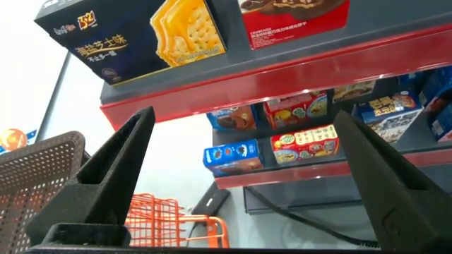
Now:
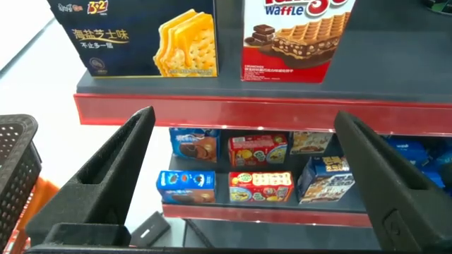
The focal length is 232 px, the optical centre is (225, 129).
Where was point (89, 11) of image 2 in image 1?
[81, 27]
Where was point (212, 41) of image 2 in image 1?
[208, 18]
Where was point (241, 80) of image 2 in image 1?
[252, 48]
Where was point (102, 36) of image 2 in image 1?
[102, 46]
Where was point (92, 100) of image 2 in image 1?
[116, 108]
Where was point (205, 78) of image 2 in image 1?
[214, 57]
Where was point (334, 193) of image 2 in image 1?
[390, 136]
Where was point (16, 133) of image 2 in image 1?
[72, 148]
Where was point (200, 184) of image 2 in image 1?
[244, 154]
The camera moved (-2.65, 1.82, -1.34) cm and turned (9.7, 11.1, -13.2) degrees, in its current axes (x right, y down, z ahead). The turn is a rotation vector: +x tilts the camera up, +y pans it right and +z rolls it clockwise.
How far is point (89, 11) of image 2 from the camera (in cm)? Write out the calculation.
In image 1: (81, 27)
Lens distortion: small
Without the rotation = (81, 27) rotated by (-9.7, -11.1, 13.2) degrees = (51, 24)
Disparity in x = 51 - 89 = -38 px
Pixels from centre = 51 - 225 = -174 px
Depth = (focal length · move right - pixels from centre · move ahead) / disparity = (232 · (-2.65) - (-174) · (-1.34)) / (-38) = (-614.8 - 233.16) / (-38) = -847.96 / (-38) = 22.3 cm
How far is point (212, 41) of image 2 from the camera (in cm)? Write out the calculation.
In image 1: (208, 18)
Lens distortion: small
Without the rotation = (208, 18) rotated by (-9.7, -11.1, 13.2) degrees = (185, 55)
Disparity in x = 185 - 212 = -27 px
Pixels from centre = 185 - 225 = -40 px
Depth = (focal length · move right - pixels from centre · move ahead) / disparity = (232 · (-2.65) - (-40) · (-1.34)) / (-27) = (-614.8 - 53.6) / (-27) = -668.4 / (-27) = 24.8 cm
